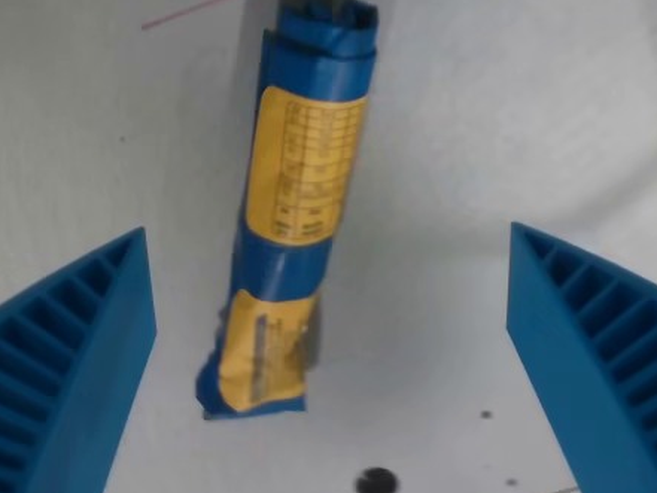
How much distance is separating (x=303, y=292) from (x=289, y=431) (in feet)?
0.293

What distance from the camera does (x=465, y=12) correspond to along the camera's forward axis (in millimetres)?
289

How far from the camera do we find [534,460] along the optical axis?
37.2 cm

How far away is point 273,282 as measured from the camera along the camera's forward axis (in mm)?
292

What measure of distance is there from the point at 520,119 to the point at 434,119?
0.029 m

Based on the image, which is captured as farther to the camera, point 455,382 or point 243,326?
point 455,382

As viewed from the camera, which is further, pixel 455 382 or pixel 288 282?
pixel 455 382

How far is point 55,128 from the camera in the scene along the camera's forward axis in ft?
0.999

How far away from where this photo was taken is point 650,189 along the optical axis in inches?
12.52

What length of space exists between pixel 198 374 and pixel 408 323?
8.1cm

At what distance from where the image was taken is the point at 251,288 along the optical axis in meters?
0.296

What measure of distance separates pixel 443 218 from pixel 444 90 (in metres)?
0.047

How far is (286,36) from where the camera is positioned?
0.267m

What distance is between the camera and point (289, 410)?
33.4 centimetres

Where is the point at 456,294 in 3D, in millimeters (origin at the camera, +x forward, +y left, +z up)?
(336, -48, -18)

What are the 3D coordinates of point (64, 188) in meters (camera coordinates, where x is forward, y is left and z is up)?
(0.314, 0.091, 0.020)

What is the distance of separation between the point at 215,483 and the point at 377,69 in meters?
0.186

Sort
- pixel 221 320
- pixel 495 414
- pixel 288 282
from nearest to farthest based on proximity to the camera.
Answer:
pixel 288 282 → pixel 221 320 → pixel 495 414

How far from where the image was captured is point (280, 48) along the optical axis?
0.265 m

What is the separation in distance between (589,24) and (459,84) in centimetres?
4.5

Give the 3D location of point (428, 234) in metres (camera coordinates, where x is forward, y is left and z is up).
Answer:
(0.325, -0.036, 0.004)

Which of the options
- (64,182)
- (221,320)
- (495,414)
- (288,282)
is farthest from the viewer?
(495,414)

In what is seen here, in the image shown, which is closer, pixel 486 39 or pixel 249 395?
pixel 486 39
